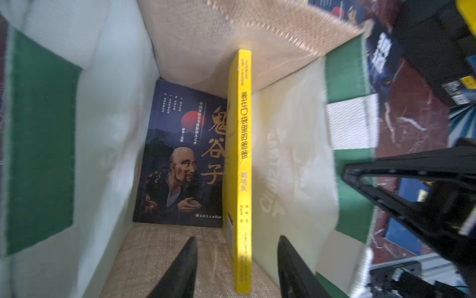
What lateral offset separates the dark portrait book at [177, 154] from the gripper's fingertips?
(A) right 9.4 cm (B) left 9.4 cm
(B) left 9.4 cm
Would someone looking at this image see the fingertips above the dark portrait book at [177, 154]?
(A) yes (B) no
(B) no
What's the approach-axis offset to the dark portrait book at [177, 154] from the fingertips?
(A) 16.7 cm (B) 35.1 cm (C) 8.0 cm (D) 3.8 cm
(A) 16.7 cm
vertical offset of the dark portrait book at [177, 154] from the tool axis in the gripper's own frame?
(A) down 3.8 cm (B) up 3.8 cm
(A) down 3.8 cm
